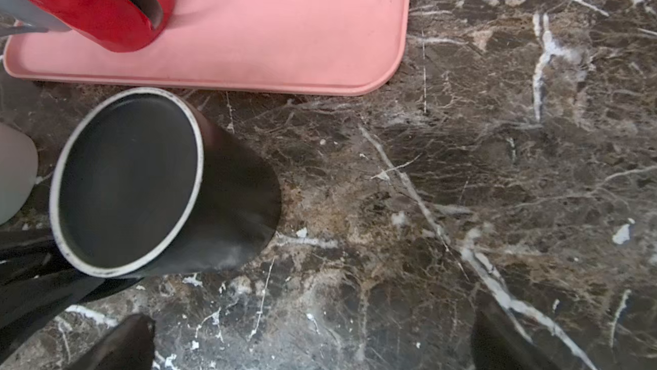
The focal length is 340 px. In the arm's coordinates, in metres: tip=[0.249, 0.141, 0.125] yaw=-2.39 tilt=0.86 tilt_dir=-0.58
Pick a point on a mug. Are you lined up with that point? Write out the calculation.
Mug: pixel (135, 178)
Going straight down, the gripper lands at: (364, 302)
Gap right in the picture ≈ -0.085 m
Gap up in the picture ≈ 0.049 m
Picture right, in the arm's axes = (cos(yaw), sin(yaw)) = (cos(-2.39), sin(-2.39)) = (-0.731, -0.683)
Picture up, in the arm's axes = (-sin(yaw), cos(yaw)) = (0.683, -0.731)
Move = gap right × picture right + gap up × picture up = -0.085 × (-0.731, -0.683) + 0.049 × (0.683, -0.731) = (0.096, 0.022) m
Goal = tip + move = (0.249, 0.141) + (0.096, 0.022) = (0.345, 0.163) m
Distance to move = √(0.096² + 0.022²) = 0.098 m
Lined up (within 0.02 m)? 0.098 ≥ 0.02, so no
